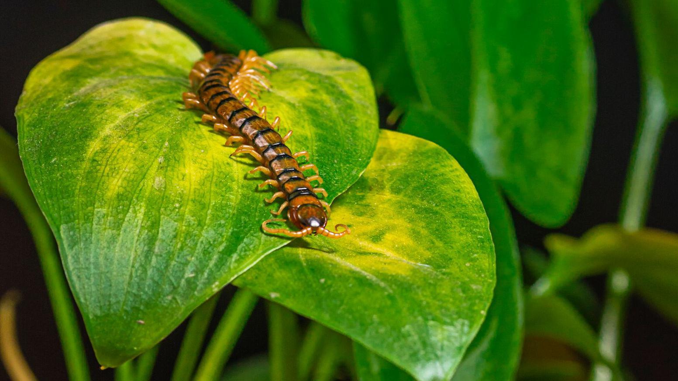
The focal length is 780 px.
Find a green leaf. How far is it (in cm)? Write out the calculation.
Position in the image: (168, 173)
Opposite edges: (57, 235), (355, 64)
Size in the image = sqrt((355 - 57)**2 + (235 - 64)**2) = 344 px
Actual size ~ 8.3 cm
Distance from the camera = focal length * actual size / size in the image = 780 * 8.3 / 344 = 18.8 cm
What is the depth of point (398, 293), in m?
0.18
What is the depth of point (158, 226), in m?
0.17
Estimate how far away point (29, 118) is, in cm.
19.6
